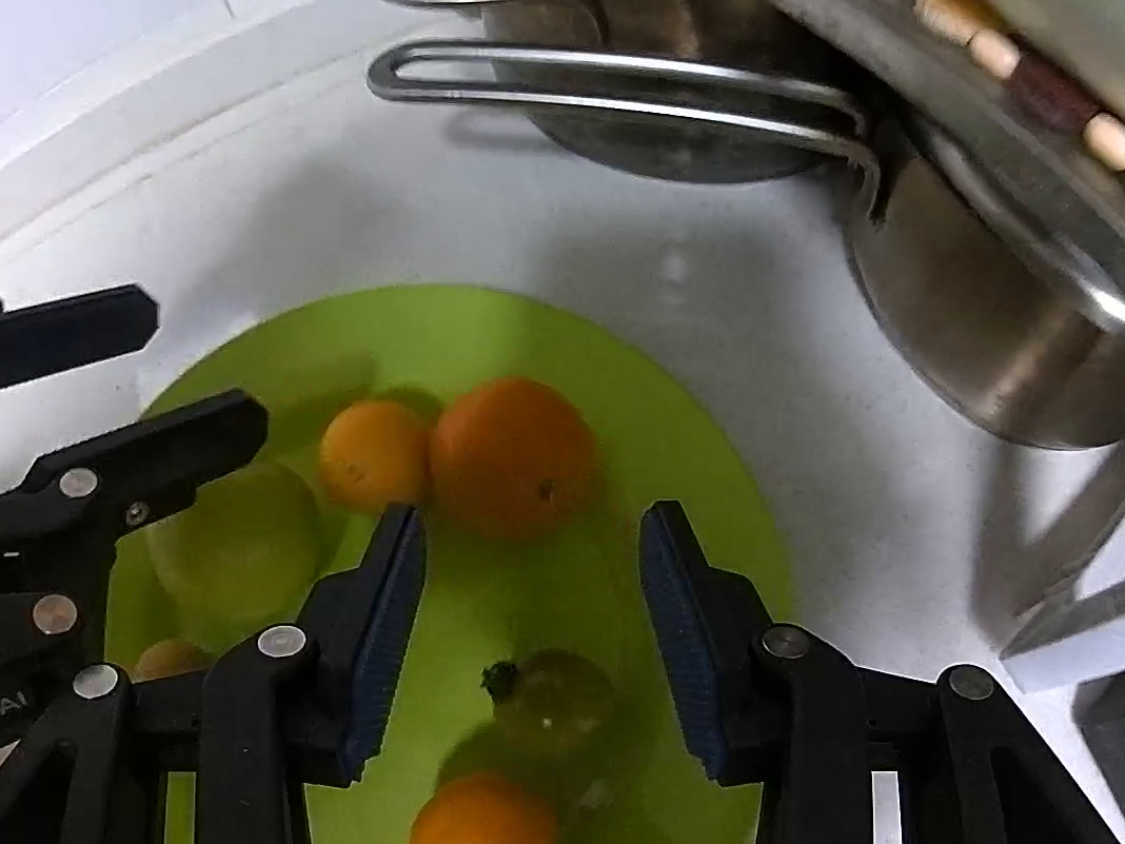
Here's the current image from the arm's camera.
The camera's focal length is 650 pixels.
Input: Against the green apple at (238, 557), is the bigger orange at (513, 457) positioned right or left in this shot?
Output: Right
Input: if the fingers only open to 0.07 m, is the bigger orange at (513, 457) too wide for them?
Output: No
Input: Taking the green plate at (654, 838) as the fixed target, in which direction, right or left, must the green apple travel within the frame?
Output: Right
